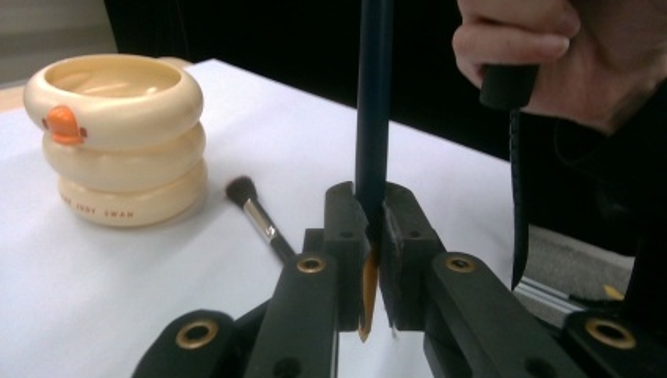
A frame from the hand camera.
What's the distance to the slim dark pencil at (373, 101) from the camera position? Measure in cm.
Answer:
9.5
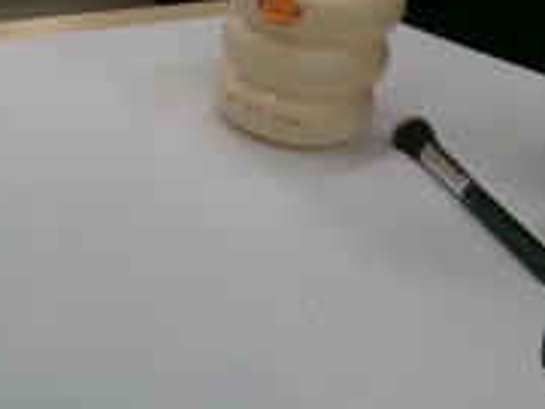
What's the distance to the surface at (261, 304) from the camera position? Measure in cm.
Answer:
27.3
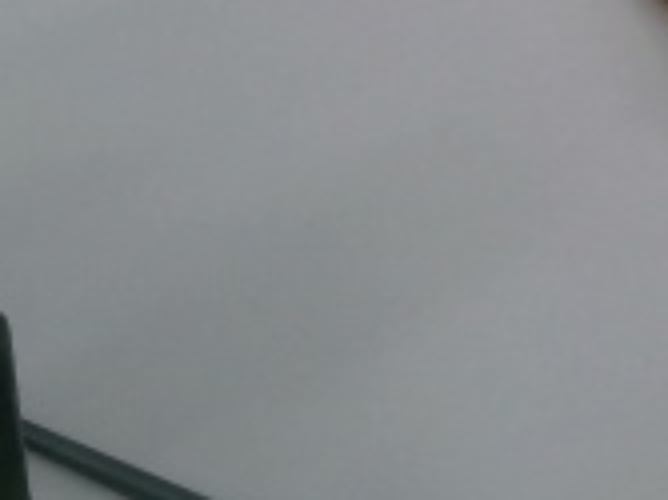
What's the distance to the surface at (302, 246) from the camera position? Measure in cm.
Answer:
22.2
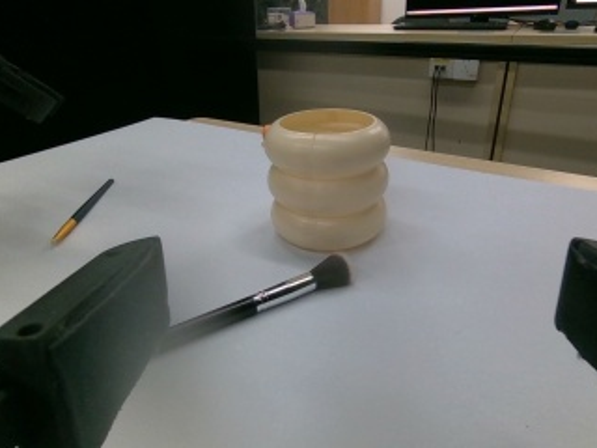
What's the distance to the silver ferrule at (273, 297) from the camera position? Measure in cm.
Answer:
27.7
